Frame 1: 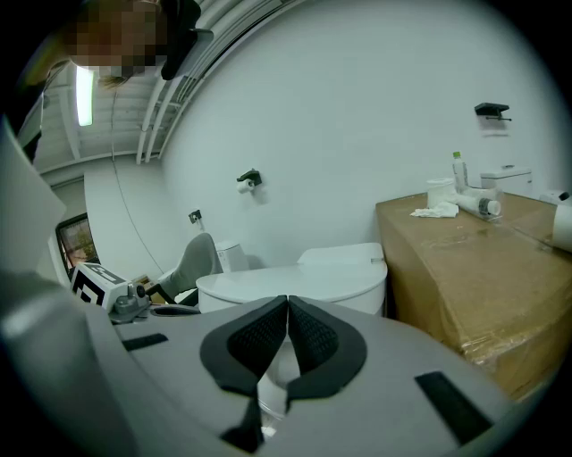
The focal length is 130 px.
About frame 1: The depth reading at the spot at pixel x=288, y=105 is 71 cm.
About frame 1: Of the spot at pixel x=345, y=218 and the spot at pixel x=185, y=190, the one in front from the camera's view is the spot at pixel x=345, y=218.
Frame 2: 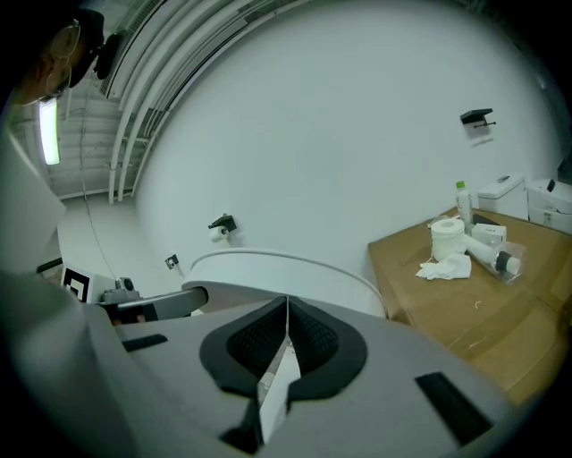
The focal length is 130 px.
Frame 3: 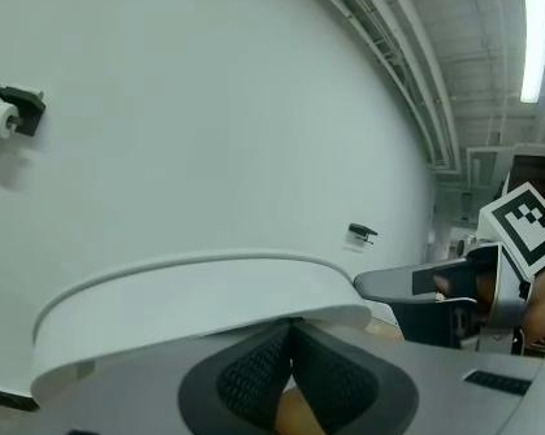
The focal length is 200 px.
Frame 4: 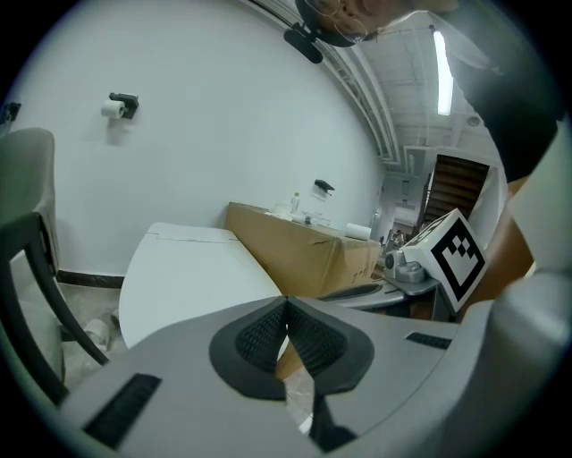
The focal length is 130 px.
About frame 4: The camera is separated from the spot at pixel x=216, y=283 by 30 cm.
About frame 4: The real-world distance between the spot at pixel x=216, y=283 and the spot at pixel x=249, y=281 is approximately 9 cm.
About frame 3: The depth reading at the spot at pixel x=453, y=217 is 340 cm.
